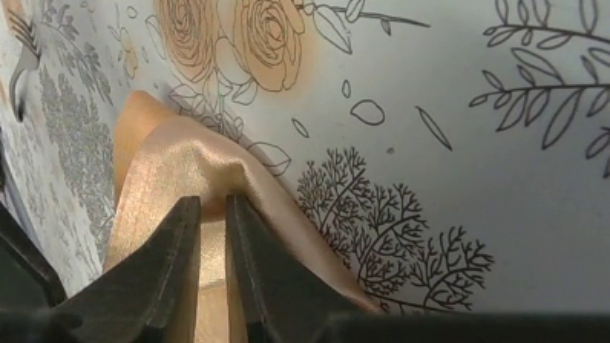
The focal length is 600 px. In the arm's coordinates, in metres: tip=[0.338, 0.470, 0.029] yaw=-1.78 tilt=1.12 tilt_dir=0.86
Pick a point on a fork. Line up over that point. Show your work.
Fork: at (22, 28)
Going straight down, the gripper lands at: (217, 209)
Error right in the picture ≈ -0.265 m
Error up in the picture ≈ -0.013 m (as if seen from straight overhead; perspective puts the point's pixel above the landing spot)
Picture right, in the arm's axes = (cos(yaw), sin(yaw)) = (cos(-1.78), sin(-1.78)) = (-0.208, -0.978)
Picture up, in the arm's axes = (-sin(yaw), cos(yaw)) = (0.978, -0.208)
Move = error right × picture right + error up × picture up = -0.265 × (-0.208, -0.978) + (-0.013) × (0.978, -0.208) = (0.042, 0.262) m
New position = tip + move = (0.338, 0.470) + (0.042, 0.262) = (0.380, 0.732) m
Distance to move = √(0.042² + 0.262²) = 0.265 m
Lined up before moving (within 0.02 m)? 0.265 ≥ 0.02, so no
